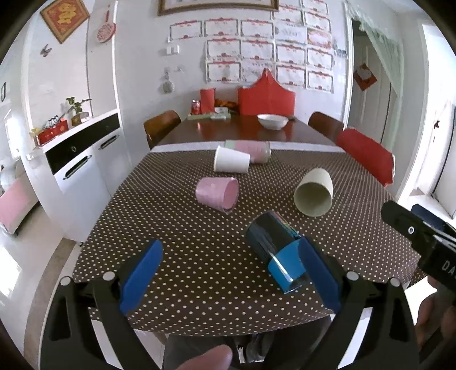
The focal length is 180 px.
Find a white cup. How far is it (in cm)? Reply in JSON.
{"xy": [227, 159], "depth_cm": 44.5}
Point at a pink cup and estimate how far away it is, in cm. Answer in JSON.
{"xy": [217, 193], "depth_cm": 31.9}
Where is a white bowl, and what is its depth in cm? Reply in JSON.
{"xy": [270, 121], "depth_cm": 83.5}
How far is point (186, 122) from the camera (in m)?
1.037
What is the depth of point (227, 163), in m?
0.447
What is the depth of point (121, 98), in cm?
121.2
